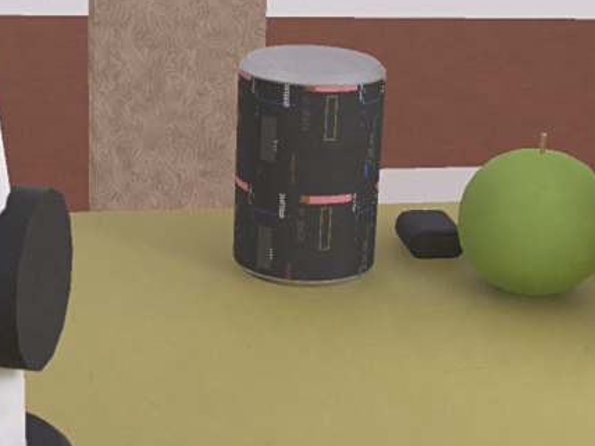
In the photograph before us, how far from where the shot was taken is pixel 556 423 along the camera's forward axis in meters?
0.619

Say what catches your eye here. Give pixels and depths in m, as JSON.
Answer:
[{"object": "charger", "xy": [428, 234], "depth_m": 0.797}, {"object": "can", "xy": [307, 164], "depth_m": 0.730}]

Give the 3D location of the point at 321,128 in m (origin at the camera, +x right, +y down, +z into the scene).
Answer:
(0.012, -0.046, 0.724)

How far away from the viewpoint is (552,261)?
2.370ft

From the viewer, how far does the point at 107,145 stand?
7.040 ft

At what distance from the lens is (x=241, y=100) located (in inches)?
29.32

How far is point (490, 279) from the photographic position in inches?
29.44

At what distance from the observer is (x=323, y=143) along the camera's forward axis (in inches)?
28.62

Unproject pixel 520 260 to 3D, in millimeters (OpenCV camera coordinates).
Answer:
(109, 18, 724)

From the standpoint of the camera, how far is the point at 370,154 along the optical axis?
0.745 metres

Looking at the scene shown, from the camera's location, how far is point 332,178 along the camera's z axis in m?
0.734
